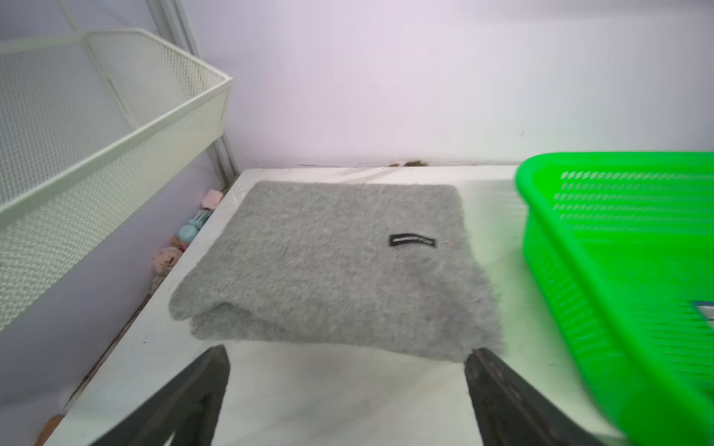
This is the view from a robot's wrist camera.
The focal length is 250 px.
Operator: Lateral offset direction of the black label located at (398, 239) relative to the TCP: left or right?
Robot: Right.
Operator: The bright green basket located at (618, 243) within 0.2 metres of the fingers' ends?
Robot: No.
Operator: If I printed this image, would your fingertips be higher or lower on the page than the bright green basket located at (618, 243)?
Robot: Lower.
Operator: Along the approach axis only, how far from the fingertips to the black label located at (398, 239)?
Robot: 0.191 metres.
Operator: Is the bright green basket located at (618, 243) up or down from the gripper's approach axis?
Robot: Down.
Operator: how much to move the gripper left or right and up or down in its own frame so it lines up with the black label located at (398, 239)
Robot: 0.052 metres to the right, 0.064 metres down.
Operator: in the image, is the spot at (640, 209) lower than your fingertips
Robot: No.
